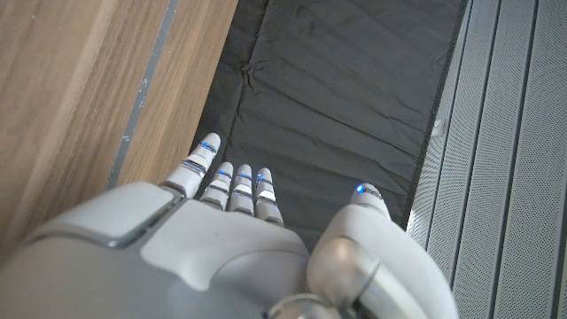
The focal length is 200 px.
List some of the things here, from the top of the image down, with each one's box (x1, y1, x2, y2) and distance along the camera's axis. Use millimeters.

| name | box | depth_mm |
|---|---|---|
| black fabric sheet | [194, 0, 462, 249] | 709 |
| gray perforated metal panel | [453, 0, 535, 318] | 1099 |
| brown wooden panel | [119, 0, 237, 183] | 322 |
| gray perforated metal panel | [428, 1, 500, 282] | 1314 |
| gray perforated metal panel | [407, 2, 470, 248] | 1517 |

